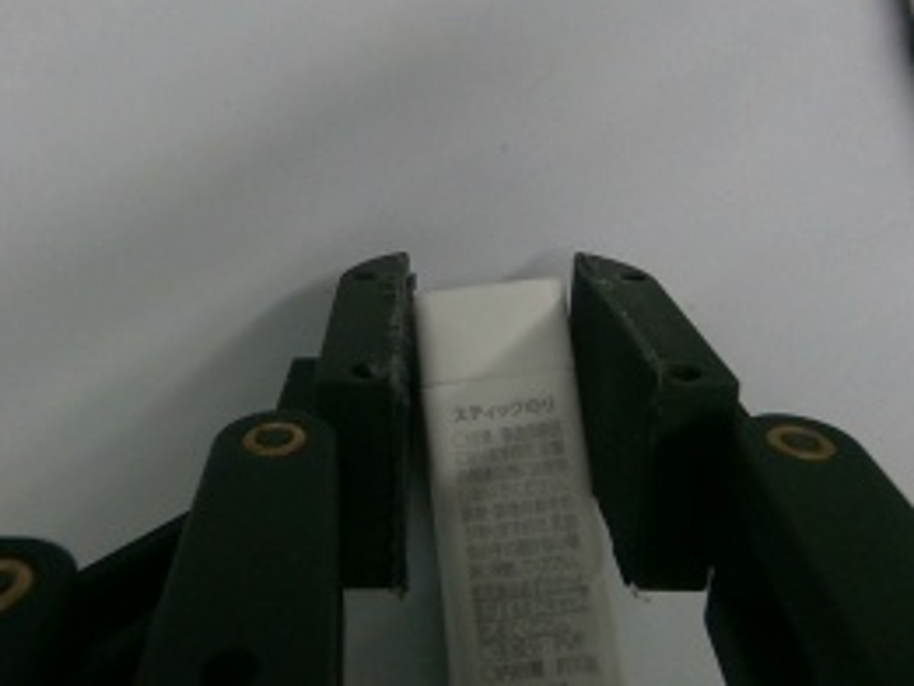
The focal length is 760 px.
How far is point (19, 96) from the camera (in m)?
0.122
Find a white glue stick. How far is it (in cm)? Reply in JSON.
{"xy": [506, 460], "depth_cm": 8.7}
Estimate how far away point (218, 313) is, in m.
0.116
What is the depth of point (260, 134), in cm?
12.2
